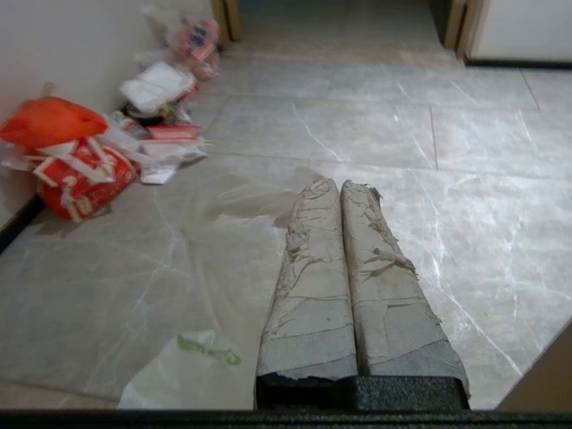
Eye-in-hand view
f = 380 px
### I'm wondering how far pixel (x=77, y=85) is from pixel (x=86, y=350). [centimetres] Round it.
It comes to 89 centimetres.

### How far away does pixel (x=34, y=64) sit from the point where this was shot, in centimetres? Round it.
Its depth is about 114 centimetres.

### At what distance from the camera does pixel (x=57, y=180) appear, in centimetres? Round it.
Close to 101 centimetres.

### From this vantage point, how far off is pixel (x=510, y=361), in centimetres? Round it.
Roughly 75 centimetres.

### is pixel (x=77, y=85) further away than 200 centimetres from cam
No.

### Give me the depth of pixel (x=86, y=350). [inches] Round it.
Roughly 33 inches from the viewpoint.

